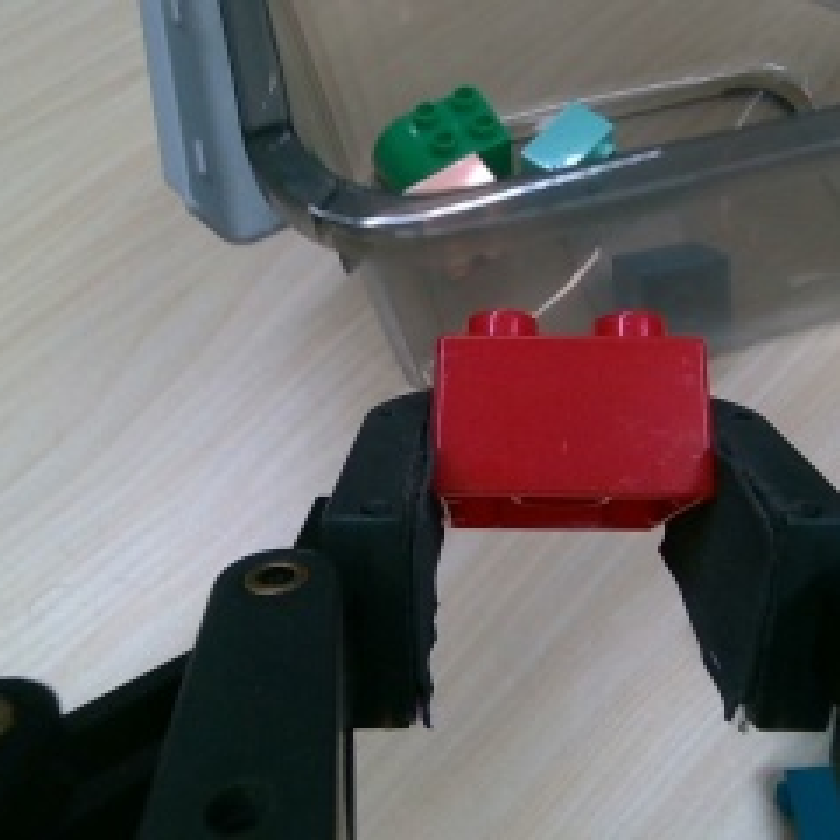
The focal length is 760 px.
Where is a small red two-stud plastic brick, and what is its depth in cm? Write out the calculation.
Location: (572, 439)
Edges: (435, 419), (708, 419)
Span in the image = 708 - 435 = 273 px
Physical span ~ 3.3 cm
Distance = focal length * physical span / span in the image = 760 * 3.3 / 273 = 9.2 cm
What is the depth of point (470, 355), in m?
0.094
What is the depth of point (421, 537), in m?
0.080
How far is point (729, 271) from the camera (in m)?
0.203
